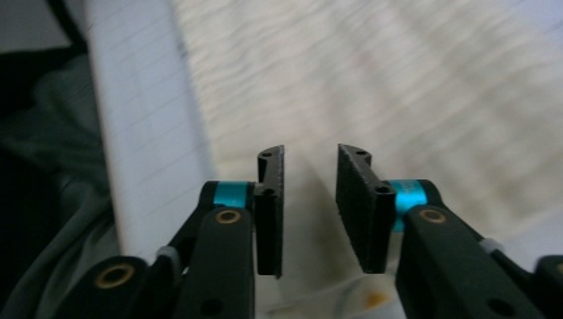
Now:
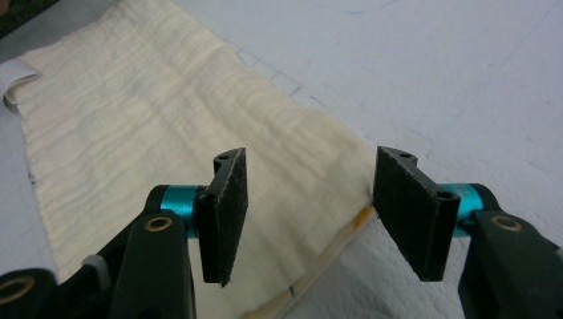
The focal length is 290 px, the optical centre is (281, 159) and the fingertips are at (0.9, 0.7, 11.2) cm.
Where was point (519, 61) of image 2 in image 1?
out of view
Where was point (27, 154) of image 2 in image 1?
[178, 22]
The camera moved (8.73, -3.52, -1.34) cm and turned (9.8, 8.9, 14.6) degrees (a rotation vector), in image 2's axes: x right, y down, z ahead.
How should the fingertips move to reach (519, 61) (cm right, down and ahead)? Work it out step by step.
In image 1: out of view, so can't triangulate
Depth: about 13.6 cm
Right of the camera = (x - centre x) * depth / focal length = (519 - 281) * 13.6 / 290 = 11.2 cm
Down from the camera = (y - centre y) * depth / focal length = (61 - 159) * 13.6 / 290 = -4.6 cm
From the fingertips = (right, down, depth) - fingertips = (11.2, -4.6, 13.6) - (0.9, 0.7, 11.2) = (10.3, -5.3, 2.4) cm
Between the fingers? no
